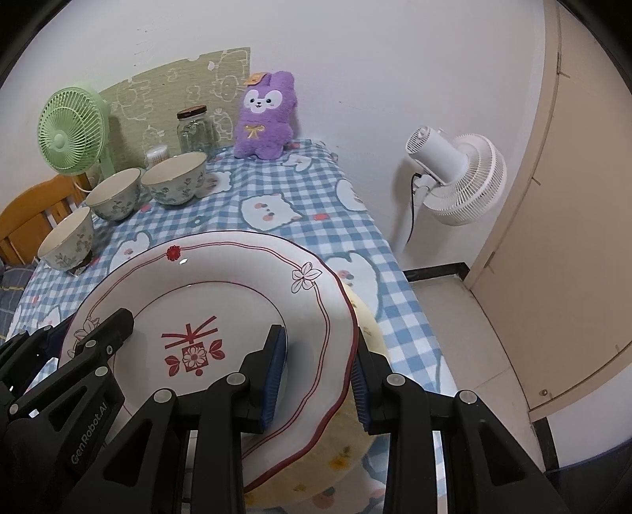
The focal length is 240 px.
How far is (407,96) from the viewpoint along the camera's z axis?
0.524 metres

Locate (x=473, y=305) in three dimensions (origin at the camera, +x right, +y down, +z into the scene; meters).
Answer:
(0.863, 0.179, 1.107)

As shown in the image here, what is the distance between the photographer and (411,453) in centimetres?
4.5

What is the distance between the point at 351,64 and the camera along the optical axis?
0.446 metres

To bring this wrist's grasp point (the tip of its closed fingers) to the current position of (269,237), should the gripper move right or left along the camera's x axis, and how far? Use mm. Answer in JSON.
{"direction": "left", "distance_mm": 30}

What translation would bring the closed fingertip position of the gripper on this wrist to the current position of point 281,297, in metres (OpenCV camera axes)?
(-0.021, -0.021, 0.015)

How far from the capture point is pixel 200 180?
350 mm

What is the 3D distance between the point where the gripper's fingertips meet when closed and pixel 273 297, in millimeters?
38

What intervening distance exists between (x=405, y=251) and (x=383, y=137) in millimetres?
557

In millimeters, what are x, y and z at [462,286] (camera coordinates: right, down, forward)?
(837, 85, 1195)

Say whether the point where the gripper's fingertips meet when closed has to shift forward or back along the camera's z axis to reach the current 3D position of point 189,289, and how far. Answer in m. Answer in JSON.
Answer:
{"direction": "forward", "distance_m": 0.028}

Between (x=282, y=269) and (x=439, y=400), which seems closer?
(x=439, y=400)

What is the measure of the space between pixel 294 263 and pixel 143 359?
117 millimetres

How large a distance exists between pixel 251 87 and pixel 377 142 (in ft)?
1.277

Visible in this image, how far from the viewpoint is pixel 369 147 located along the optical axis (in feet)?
2.097

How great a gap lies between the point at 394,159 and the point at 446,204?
24.1 centimetres

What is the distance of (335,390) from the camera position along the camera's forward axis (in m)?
0.089

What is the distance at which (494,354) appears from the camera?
907 millimetres

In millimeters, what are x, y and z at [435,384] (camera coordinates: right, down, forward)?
(107, 99, 180)

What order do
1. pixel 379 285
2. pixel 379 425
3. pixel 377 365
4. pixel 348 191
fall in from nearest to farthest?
pixel 379 425, pixel 377 365, pixel 379 285, pixel 348 191

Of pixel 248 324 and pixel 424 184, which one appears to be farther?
pixel 424 184

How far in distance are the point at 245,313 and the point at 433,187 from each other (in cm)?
62.7

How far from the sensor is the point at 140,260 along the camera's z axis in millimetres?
146

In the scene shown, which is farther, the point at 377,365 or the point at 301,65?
the point at 301,65

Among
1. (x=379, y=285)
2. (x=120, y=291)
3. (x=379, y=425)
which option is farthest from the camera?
(x=379, y=285)

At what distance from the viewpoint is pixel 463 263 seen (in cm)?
118.9

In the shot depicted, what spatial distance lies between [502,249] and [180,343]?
1.244 m
